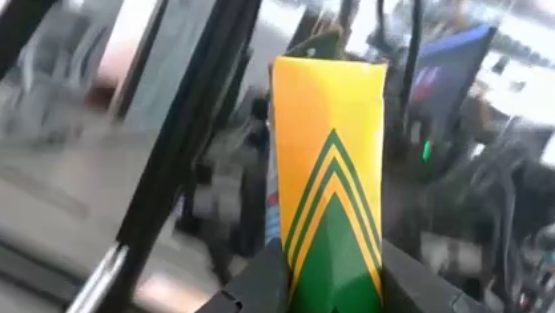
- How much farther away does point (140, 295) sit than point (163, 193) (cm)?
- 10.5 centimeters.
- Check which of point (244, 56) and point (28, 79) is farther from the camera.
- Point (28, 79).
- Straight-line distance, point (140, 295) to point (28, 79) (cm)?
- 329.0 centimeters.
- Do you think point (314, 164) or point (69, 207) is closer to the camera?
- Point (314, 164).
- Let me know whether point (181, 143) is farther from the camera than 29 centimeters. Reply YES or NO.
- YES.
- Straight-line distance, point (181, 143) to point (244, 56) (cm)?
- 11.5 centimeters.
